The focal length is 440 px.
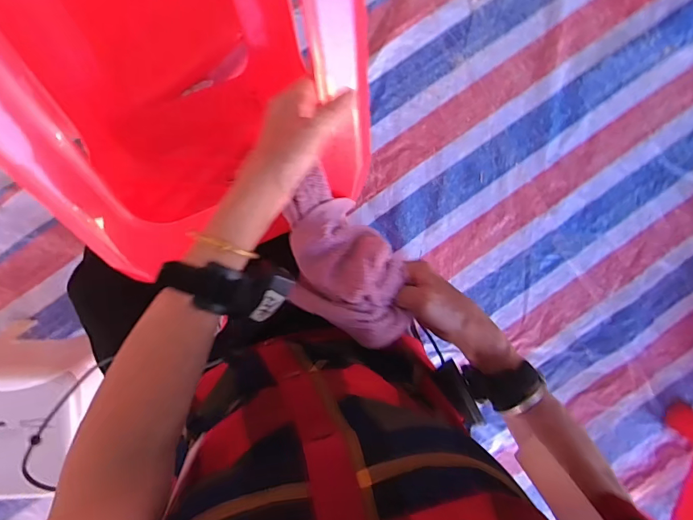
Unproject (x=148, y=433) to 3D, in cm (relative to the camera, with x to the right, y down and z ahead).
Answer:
(-13.0, 11.4, 28.9)

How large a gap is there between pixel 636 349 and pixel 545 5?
90.0 cm

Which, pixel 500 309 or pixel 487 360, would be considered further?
pixel 500 309

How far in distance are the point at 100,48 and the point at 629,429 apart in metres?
1.462

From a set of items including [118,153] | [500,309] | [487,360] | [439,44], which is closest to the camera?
[487,360]

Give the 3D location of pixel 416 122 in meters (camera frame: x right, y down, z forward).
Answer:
(0.167, -0.326, 1.044)

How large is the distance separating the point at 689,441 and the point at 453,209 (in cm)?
88.0

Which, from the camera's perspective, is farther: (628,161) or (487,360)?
(628,161)

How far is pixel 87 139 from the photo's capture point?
561 mm

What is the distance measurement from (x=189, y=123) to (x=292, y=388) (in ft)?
1.484

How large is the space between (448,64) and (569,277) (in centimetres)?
61.9

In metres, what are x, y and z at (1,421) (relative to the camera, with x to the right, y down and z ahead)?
(-0.602, 0.282, 0.768)

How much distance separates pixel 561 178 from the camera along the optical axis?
109.4 centimetres

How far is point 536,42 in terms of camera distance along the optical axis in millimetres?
1030

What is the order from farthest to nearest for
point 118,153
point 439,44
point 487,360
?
point 439,44 → point 118,153 → point 487,360

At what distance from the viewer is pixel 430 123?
105.1 cm

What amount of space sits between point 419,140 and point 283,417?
84.5 cm

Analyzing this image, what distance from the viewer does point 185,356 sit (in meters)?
0.311

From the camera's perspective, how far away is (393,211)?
41.69 inches

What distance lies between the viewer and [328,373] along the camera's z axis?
38.3 cm

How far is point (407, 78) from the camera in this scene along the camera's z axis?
1024 mm

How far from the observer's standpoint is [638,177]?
3.655ft

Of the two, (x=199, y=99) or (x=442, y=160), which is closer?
(x=199, y=99)
